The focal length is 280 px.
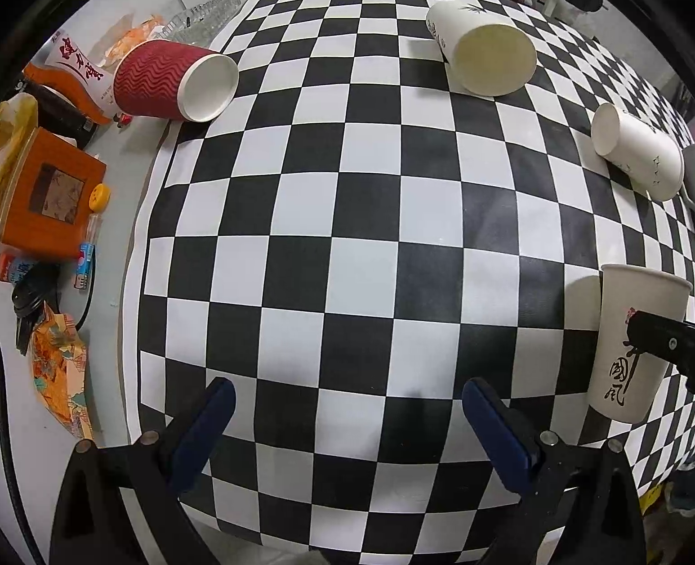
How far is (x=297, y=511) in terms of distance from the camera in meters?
0.137

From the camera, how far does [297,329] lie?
15.3cm

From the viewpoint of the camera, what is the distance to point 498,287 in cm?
14.4

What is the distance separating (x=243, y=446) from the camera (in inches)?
5.79

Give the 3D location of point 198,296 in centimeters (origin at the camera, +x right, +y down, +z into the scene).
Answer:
(-9.7, 0.8, 16.3)

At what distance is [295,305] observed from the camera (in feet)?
0.510

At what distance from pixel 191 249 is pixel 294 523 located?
0.206 meters

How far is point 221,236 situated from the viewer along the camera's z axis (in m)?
0.166

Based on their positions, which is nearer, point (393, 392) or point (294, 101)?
point (393, 392)

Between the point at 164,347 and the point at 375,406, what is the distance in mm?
149

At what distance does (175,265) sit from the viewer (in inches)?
6.61

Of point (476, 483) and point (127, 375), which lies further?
point (127, 375)

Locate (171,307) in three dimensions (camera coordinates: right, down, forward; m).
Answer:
(-0.123, 0.016, 0.164)

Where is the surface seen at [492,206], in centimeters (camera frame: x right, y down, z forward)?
(9.0, -4.8, 15.1)

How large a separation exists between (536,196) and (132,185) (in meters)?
0.333

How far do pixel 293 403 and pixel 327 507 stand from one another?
0.260 ft

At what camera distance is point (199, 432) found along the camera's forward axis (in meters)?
0.072

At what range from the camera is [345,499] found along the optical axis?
0.136 meters

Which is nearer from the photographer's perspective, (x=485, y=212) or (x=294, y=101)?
(x=485, y=212)

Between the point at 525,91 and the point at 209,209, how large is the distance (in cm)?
27.6

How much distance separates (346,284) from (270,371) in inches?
2.67
